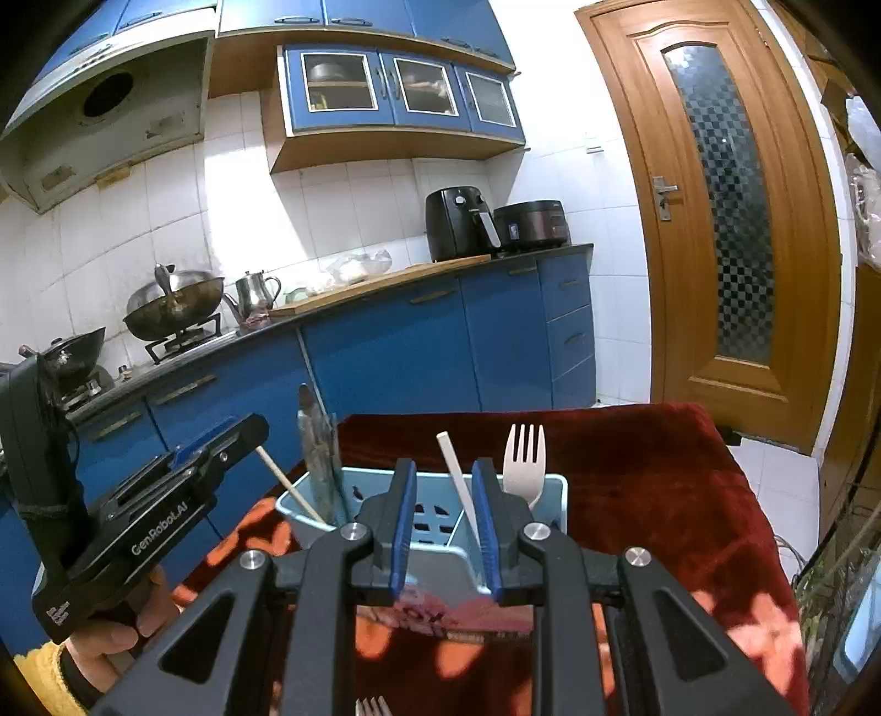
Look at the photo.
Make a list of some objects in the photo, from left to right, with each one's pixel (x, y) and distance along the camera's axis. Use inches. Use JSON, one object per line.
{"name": "metal wok", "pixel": [164, 308], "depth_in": 22.3}
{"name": "silver metal kettle", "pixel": [254, 296], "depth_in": 36.8}
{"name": "clear plastic bag", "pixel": [321, 282], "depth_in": 35.3}
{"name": "clear plastic bag", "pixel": [347, 270], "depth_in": 36.8}
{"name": "wooden cutting board", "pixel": [417, 272], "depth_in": 32.5}
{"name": "white plastic stick", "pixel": [443, 439], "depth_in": 8.1}
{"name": "light blue plastic basket", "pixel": [445, 560], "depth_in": 6.1}
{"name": "black air fryer", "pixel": [460, 223], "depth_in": 43.9}
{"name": "silver fork", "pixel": [524, 468], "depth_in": 7.7}
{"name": "black air fryer", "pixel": [537, 224], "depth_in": 47.8}

